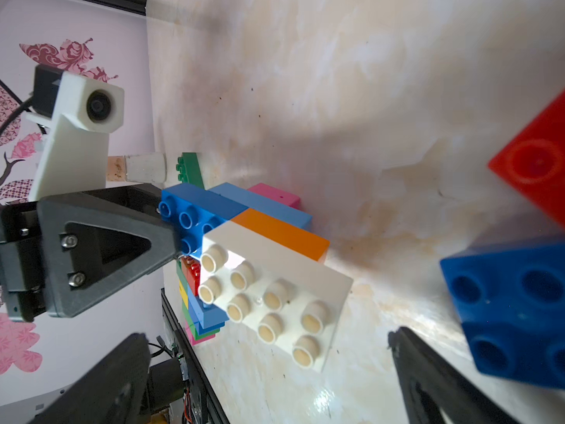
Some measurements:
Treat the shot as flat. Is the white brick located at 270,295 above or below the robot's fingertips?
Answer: Above.
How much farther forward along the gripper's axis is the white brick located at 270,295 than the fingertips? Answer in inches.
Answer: Approx. 0.5 in.
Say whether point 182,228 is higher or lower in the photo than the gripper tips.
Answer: Higher.
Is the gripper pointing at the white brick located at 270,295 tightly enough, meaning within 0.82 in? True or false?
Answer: True.
